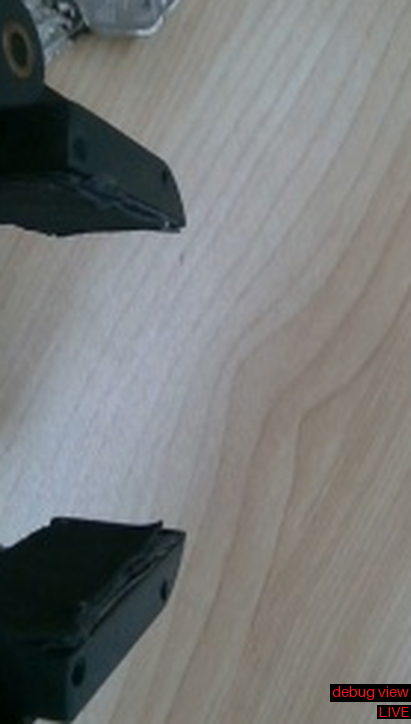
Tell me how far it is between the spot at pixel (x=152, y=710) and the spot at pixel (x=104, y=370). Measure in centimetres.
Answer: 9
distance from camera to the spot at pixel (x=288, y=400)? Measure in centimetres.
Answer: 18
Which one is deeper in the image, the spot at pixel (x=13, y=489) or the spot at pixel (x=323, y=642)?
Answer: spot at pixel (x=323, y=642)
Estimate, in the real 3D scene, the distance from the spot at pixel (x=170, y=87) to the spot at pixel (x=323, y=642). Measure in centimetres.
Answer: 16
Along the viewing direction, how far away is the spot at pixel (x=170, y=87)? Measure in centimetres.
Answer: 16
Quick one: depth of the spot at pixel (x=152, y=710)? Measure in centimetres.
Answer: 17
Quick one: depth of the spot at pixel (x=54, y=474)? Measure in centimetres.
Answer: 16
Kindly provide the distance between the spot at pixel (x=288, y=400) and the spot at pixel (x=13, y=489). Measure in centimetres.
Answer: 8
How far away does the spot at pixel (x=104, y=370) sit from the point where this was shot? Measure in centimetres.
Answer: 16
